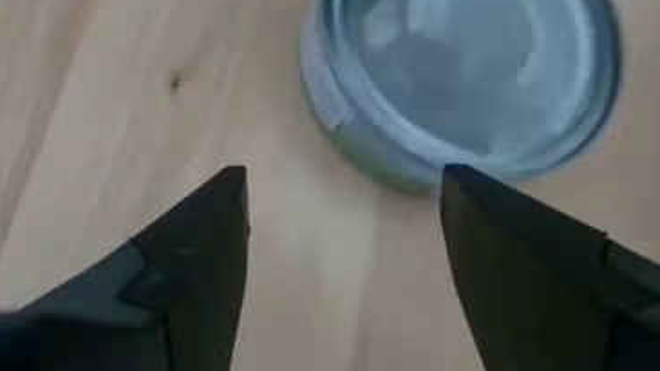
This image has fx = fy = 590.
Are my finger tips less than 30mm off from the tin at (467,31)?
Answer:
nope
